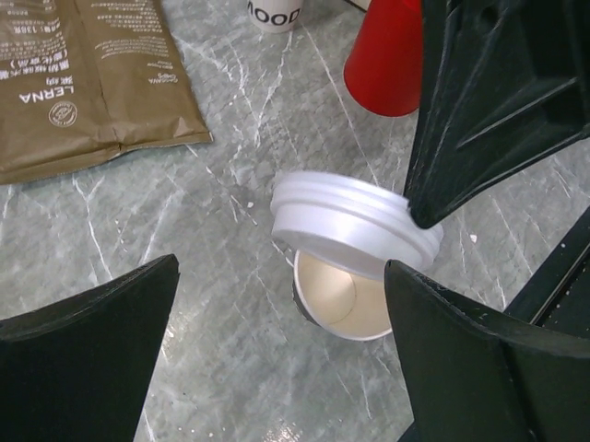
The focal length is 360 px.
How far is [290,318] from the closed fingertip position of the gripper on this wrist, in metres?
0.203

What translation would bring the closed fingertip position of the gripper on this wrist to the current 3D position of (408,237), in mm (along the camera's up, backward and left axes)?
(12, -8, -56)

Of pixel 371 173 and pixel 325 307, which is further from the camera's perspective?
pixel 371 173

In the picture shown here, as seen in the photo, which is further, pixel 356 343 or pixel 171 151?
pixel 171 151

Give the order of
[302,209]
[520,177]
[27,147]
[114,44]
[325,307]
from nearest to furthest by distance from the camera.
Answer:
1. [302,209]
2. [325,307]
3. [27,147]
4. [114,44]
5. [520,177]

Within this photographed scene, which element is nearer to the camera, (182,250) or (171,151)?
(182,250)

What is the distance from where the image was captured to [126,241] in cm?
33.9

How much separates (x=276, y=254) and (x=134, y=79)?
0.741ft

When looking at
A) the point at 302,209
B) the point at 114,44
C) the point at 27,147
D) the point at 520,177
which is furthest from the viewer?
the point at 520,177

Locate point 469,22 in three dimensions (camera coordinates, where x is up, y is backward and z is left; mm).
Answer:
(73, -129, -64)

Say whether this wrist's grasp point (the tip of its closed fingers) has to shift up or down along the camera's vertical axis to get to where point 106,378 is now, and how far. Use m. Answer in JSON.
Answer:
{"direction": "down", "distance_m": 0.023}

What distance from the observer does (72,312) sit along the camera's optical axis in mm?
86

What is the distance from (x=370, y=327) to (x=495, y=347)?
18.2 centimetres

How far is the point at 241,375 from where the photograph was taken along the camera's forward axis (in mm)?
318

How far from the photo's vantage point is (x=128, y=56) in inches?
14.29

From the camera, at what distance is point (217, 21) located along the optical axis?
17.02 inches

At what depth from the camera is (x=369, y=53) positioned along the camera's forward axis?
1.216 ft

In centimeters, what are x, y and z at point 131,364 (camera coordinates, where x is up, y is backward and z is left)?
(-4.3, -10.9, 4.9)

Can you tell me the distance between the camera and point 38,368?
0.228ft

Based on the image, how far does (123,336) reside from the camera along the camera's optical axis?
10.4 cm

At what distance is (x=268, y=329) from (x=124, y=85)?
0.906 ft

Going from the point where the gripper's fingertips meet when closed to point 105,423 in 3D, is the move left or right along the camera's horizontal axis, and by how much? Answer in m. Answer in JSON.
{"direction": "left", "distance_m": 0.044}

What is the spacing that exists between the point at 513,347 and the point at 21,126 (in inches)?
16.04

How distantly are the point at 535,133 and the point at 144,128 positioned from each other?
32.3cm

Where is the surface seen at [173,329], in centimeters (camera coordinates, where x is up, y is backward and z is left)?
(-9.5, -32.2, 10.7)

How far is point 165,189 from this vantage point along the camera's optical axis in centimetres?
35.9

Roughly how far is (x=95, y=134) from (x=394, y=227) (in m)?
0.305
